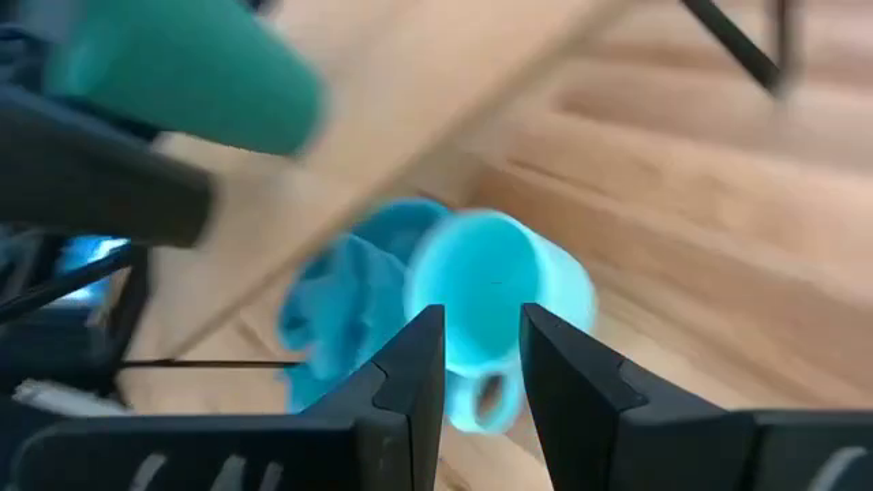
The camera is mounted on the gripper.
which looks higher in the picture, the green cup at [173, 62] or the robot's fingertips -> In the picture, the green cup at [173, 62] appears higher than the robot's fingertips.
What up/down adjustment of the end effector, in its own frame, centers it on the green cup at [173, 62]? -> The gripper should go 6.4 centimeters up.
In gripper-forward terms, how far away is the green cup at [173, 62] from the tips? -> Roughly 10.6 centimeters.
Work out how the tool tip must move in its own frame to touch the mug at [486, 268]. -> Move the gripper 1.6 centimeters to the right, 5.8 centimeters down and 16.7 centimeters forward.
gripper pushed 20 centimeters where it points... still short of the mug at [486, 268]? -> No
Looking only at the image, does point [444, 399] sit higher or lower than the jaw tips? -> In the image, point [444, 399] appears lower than the jaw tips.
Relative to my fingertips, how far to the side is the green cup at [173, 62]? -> Just about 12.6 centimeters to the left.
